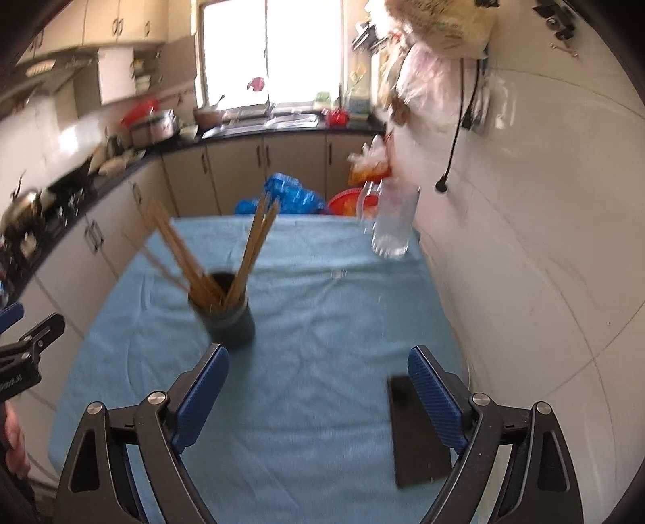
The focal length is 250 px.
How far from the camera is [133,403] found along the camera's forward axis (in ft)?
0.877

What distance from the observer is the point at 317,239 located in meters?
0.556

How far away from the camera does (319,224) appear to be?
0.601m

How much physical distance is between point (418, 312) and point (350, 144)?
119.8 centimetres

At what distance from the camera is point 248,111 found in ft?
5.250

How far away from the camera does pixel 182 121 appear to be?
150.6 cm

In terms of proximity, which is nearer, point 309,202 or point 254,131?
point 309,202

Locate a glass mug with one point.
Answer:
[393, 222]

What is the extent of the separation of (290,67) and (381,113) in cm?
86.0

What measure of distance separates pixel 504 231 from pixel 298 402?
1.545ft

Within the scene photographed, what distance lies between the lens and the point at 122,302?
0.409 metres

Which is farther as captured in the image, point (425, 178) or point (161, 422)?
point (425, 178)

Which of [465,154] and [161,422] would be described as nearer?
[161,422]

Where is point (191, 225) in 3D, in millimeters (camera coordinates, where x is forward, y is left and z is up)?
(605, 346, 144)

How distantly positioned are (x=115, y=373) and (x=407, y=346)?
1.630 ft

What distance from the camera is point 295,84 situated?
1.469m

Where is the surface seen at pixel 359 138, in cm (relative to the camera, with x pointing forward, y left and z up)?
(123.9, -23.8, 80.2)

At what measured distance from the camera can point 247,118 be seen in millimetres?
1566
